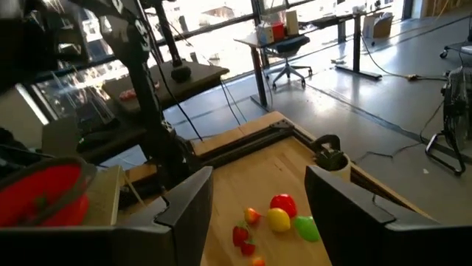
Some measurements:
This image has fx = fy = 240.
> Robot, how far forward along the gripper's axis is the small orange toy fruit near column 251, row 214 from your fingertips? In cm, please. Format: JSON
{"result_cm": 32}
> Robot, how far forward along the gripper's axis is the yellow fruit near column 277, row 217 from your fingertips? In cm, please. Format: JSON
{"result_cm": 29}
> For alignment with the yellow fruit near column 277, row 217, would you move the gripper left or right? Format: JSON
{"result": "right"}
